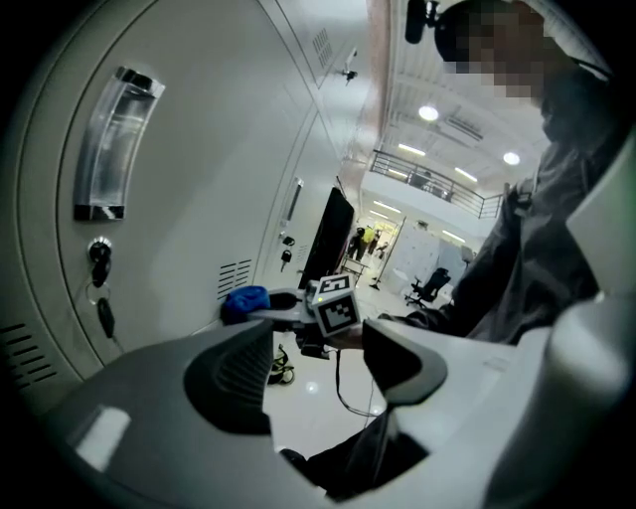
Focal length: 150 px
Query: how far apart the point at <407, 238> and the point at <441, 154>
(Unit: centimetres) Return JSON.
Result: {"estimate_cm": 281.8}
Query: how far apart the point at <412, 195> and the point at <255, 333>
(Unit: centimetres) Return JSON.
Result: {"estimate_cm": 453.7}
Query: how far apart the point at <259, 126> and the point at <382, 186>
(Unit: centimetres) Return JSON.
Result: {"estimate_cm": 421.9}
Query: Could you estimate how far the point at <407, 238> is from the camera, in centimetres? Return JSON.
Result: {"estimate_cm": 353.3}
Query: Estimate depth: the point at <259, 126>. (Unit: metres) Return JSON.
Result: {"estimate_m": 0.152}
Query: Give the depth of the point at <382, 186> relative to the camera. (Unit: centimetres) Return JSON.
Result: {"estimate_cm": 364.2}
